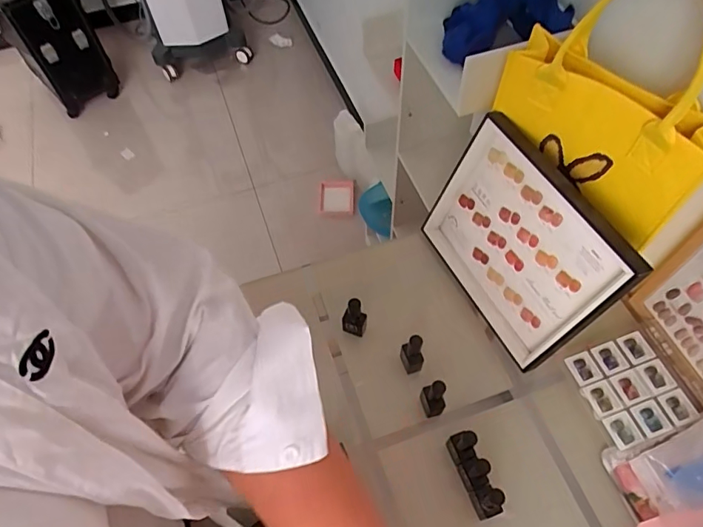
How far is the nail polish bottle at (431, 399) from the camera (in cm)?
61.8
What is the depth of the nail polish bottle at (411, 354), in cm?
64.8
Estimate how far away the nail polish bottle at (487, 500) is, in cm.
54.8
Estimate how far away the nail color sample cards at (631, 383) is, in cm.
65.0
